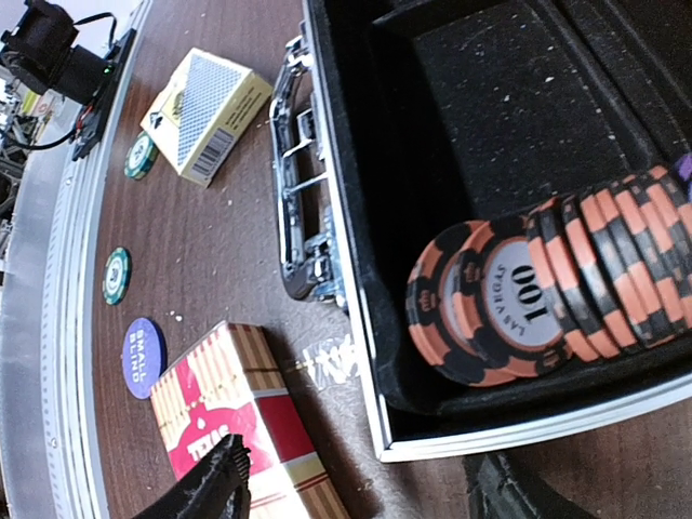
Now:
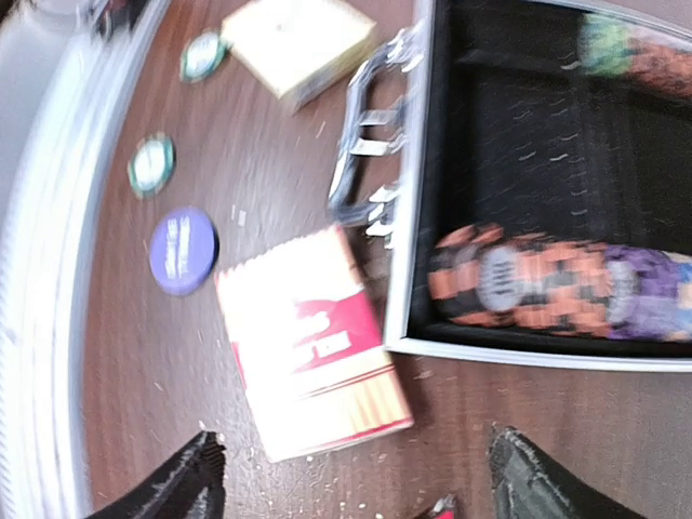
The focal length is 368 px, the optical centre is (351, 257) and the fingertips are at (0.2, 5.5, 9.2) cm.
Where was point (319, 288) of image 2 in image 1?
[219, 394]
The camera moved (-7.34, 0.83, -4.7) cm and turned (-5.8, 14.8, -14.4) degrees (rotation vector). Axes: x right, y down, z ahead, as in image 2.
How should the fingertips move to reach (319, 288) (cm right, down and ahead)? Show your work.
Same point in image 1: (219, 394)
Lens distortion: large, but it has little effect on this depth
Corrected for the turn = (219, 394) rotated by (5.8, -14.8, 14.4) degrees = (74, 317)
Parallax in x = 74 - 319 = -245 px
Pixels from centre = 74 - 351 = -277 px
Depth = (focal length * move right - pixels from centre * move ahead) / parallax = (368 * (-7.34) - (-277) * (-4.7)) / (-245) = (-2701.12 - 1301.9) / (-245) = -4003.02 / (-245) = 16.3 cm
Right of the camera = (x - centre x) * depth / focal length = (319 - 351) * 16.3 / 368 = -1.4 cm
Down from the camera = (y - centre y) * depth / focal length = (288 - 257) * 16.3 / 368 = 1.4 cm
Offset = (right, down, depth) - fingertips = (-1.4, 1.4, 16.3) - (0.2, 5.5, 9.2) = (-1.6, -4.1, 7.1) cm
Would the fingertips close on that exact spot? no
